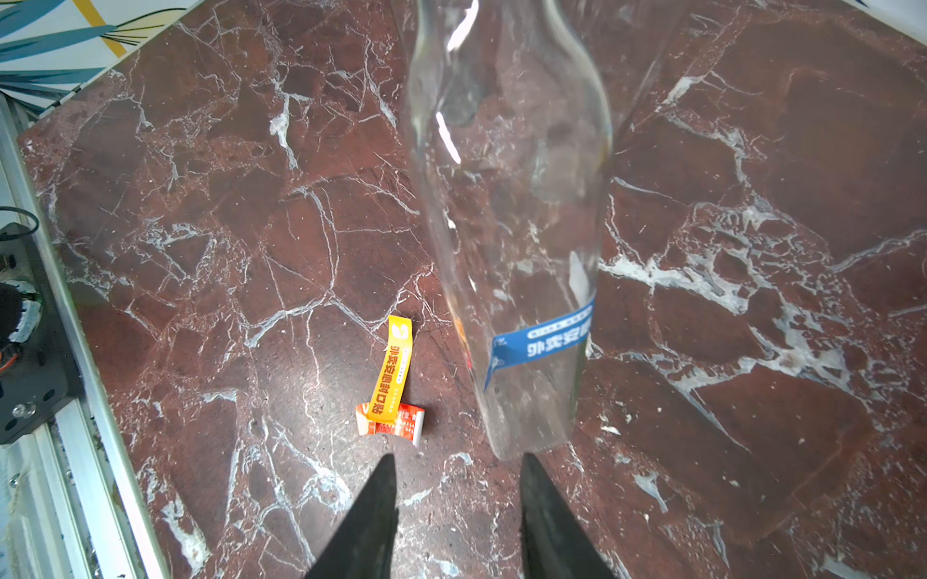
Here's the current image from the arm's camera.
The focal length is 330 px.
What distance is the label at (x=387, y=392) from the robot's fingertips? Answer: Distance is 6.2 inches.
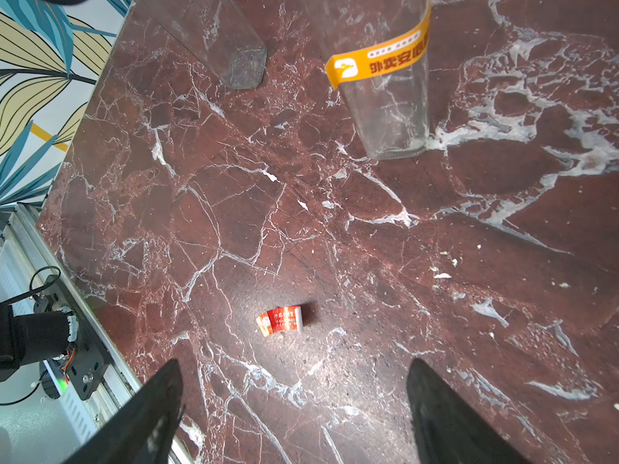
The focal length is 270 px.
What distance is the label at (x=376, y=60) from the robot's fingertips? Answer: Distance is 5.6 inches.
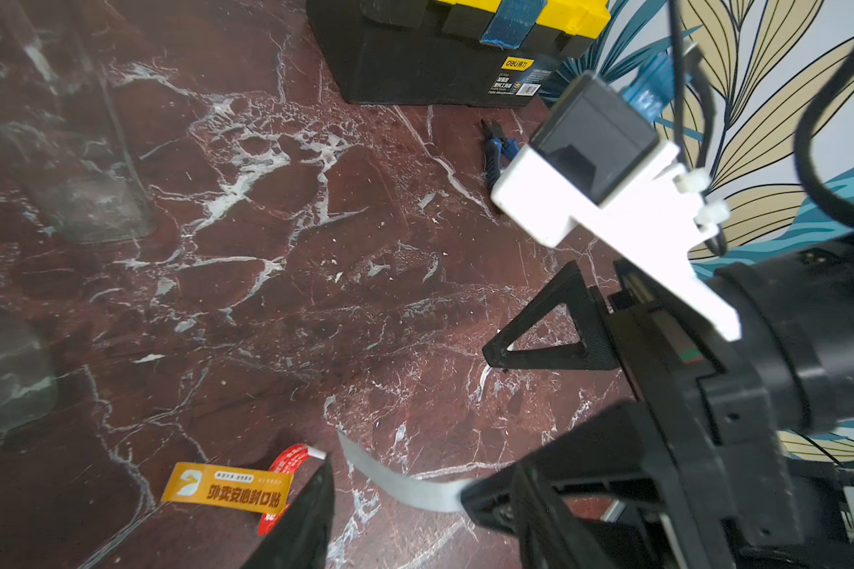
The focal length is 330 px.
What distance is the orange label at (x=245, y=489) from the robot's fingertips? Answer: Distance is 6.9 inches.
